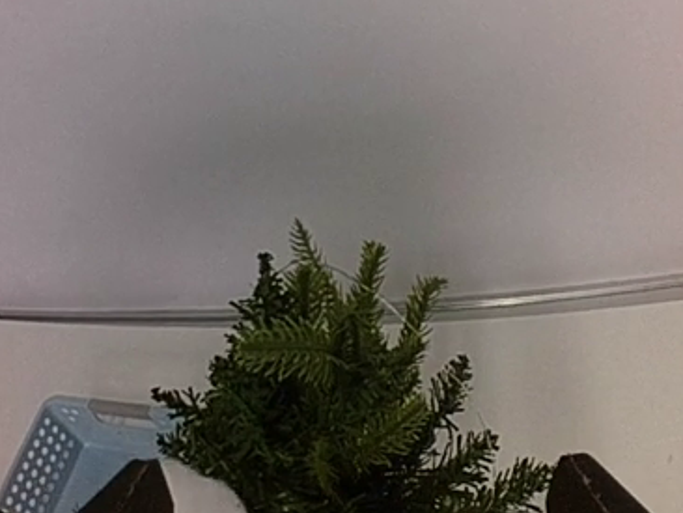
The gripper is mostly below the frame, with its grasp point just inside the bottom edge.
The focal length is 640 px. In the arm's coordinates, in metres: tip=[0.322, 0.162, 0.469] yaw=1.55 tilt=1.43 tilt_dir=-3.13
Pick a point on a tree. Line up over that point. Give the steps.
Tree: at (349, 463)
Where the gripper would land: below the picture
Error right in the picture ≈ -0.037 m
Error up in the picture ≈ 0.086 m
Picture right, in the arm's axes = (cos(yaw), sin(yaw)) = (cos(1.55), sin(1.55)) = (0.021, 1.000)
Picture up, in the arm's axes = (-sin(yaw), cos(yaw)) = (-1.000, 0.021)
Move = error right * picture right + error up * picture up = -0.037 * (0.021, 1.000) + 0.086 * (-1.000, 0.021) = (-0.087, -0.035) m
Target = tip + move = (0.322, 0.162) + (-0.087, -0.035) = (0.235, 0.127) m
Distance to move = sqrt((-0.087)^2 + (-0.035)^2) = 0.094 m
Lined up already (within 0.02 m)? 0.094 >= 0.02, so no
